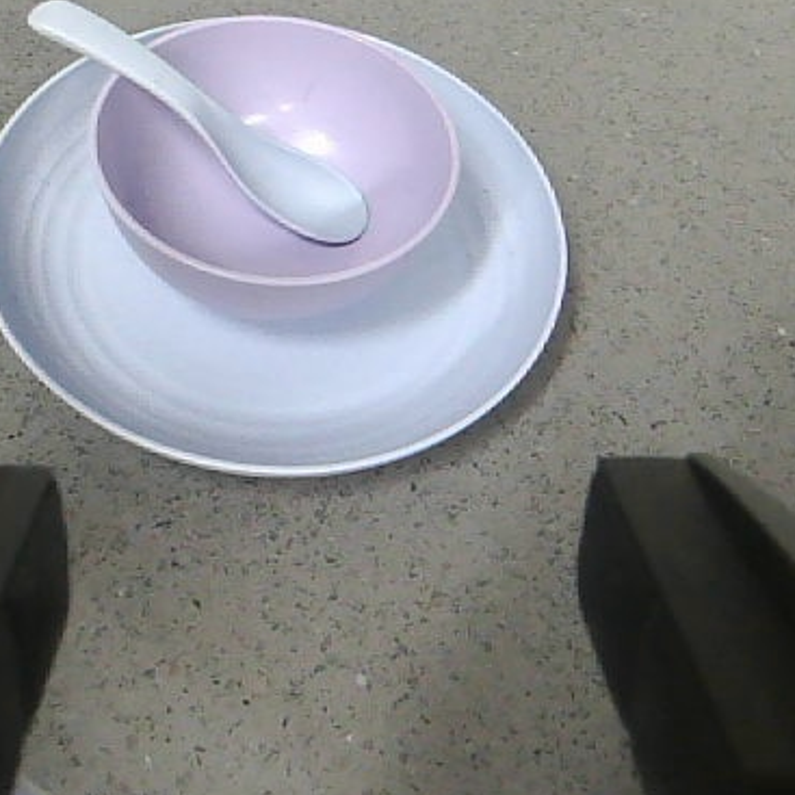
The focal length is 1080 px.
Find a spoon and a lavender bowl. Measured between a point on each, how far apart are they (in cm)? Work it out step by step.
Spoon: pixel (306, 193), depth ≈ 43.2 cm
Lavender bowl: pixel (315, 85), depth ≈ 44.4 cm
Difference in the image plane ≈ 4.6 cm
Depth difference = 44.4 - 43.2 = 1.2 cm
Distance = sqrt(difference in the image plane^2 + depth difference^2) = sqrt(4.6^2 + 1.2^2) = 4.8 cm
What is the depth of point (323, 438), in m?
0.37
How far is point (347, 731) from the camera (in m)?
0.32
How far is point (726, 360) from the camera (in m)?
0.43
